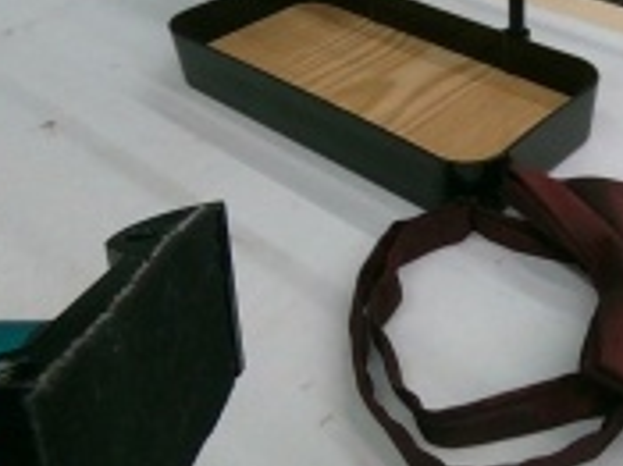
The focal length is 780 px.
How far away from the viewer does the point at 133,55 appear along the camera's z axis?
1.437ft

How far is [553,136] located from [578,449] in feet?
0.454

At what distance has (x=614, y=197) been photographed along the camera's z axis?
0.278 metres

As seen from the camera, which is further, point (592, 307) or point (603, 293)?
point (592, 307)

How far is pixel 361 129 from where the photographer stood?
0.312 meters

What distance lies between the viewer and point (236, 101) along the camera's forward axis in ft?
1.237

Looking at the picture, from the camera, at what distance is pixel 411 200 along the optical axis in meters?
0.312

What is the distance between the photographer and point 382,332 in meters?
0.247

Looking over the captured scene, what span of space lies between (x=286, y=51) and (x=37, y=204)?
0.456 ft

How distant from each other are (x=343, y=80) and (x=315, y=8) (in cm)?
8.0

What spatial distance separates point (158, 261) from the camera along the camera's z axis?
0.083m

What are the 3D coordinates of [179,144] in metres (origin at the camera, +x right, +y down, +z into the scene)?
(-0.057, -0.040, 0.366)

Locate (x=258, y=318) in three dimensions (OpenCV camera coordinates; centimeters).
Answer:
(-1.7, 2.9, 27.7)

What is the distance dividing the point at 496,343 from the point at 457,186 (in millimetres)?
65

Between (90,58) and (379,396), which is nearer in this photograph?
(379,396)

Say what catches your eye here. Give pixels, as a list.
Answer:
- plain dark-red bow tie [560,300]

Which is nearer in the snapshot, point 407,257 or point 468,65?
point 407,257

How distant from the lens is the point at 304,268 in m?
0.292
